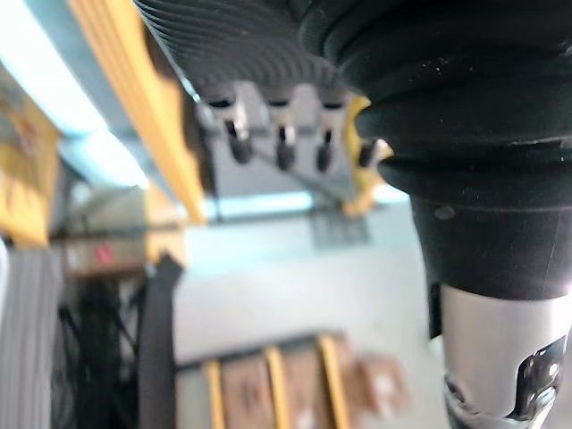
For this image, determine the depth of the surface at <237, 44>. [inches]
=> 3.2 in
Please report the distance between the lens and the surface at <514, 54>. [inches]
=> 1.9 in
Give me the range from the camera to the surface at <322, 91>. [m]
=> 0.102 m
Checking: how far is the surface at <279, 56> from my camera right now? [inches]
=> 3.3 in
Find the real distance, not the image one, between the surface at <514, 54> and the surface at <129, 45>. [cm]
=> 43.1 cm
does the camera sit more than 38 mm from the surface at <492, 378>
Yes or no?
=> yes
